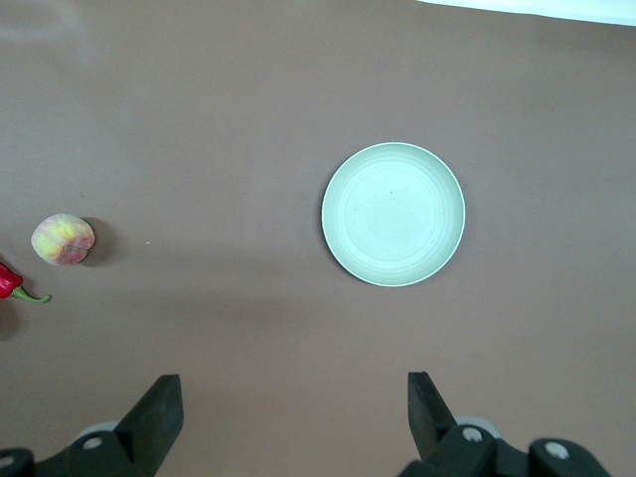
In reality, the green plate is 22.5cm wide.
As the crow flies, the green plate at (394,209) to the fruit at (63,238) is 49.9cm.
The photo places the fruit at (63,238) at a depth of 55.5cm.
